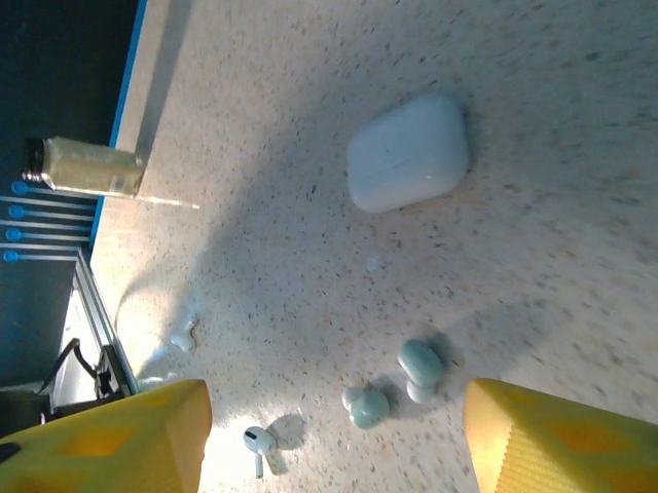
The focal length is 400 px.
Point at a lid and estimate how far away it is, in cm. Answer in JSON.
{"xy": [35, 149], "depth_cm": 38.7}
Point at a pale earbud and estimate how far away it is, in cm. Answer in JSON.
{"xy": [259, 441], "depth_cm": 25.3}
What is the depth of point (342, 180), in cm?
22.6
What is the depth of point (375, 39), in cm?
21.3
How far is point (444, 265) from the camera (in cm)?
17.9
